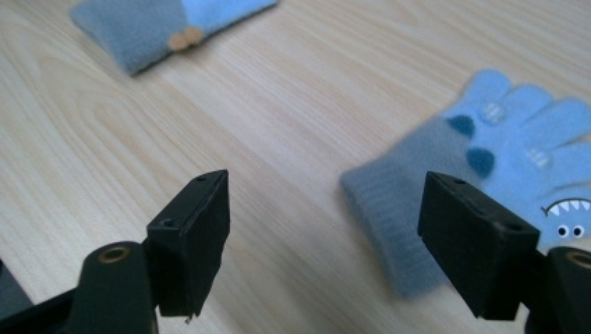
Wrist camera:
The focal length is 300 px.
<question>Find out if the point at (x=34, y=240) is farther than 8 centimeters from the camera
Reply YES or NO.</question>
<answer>YES</answer>
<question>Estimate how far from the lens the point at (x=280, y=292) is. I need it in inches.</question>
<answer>~4.8 inches</answer>
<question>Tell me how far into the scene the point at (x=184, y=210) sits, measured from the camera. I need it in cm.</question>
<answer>~7.1 centimeters</answer>
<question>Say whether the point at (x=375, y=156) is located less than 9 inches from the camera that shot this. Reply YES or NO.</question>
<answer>YES</answer>
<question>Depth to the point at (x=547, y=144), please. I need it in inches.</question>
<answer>~5.4 inches</answer>
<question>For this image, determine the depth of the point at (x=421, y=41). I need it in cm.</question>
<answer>~17.9 centimeters</answer>
